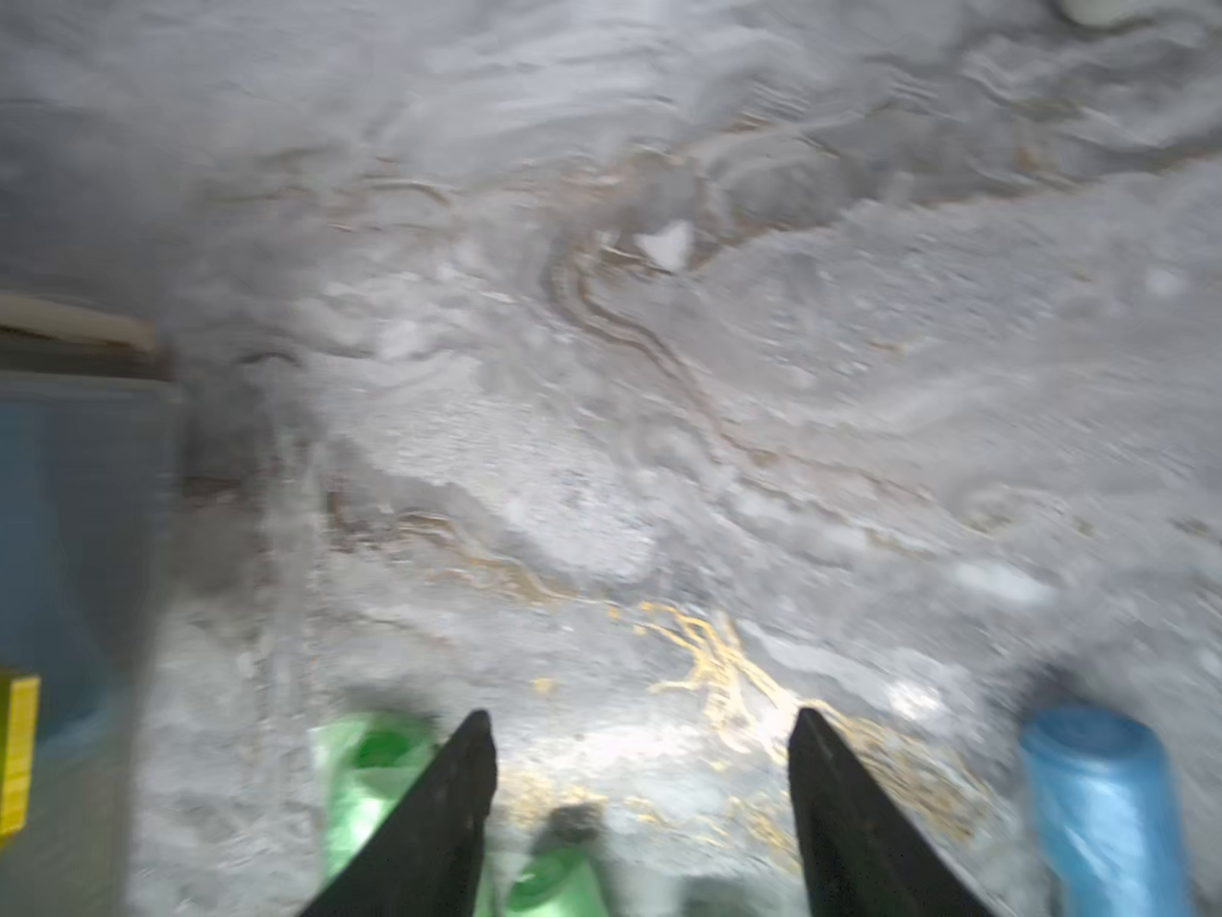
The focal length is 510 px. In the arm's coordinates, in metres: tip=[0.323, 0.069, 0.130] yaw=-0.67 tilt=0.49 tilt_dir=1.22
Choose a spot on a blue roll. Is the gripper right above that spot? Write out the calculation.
Blue roll: pixel (1104, 800)
Going straight down, the gripper lands at: (697, 577)
Gap right in the image ~ 0.131 m
Gap up in the image ~ -0.052 m
Image right, in the arm's axes = (cos(yaw), sin(yaw)) = (cos(-0.67), sin(-0.67)) = (0.784, -0.621)
Image up, in the arm's axes = (-sin(yaw), cos(yaw)) = (0.621, 0.784)
Move = gap right * image right + gap up * image up = 0.131 * (0.784, -0.621) + (-0.052) * (0.621, 0.784) = (0.070, -0.122) m
Goal = tip + move = (0.323, 0.069) + (0.070, -0.122) = (0.393, -0.053) m
Length of the move = sqrt(0.070**2 + (-0.122)**2) = 0.141 m
Lined up (within 0.02 m)? 0.141 >= 0.02, so no
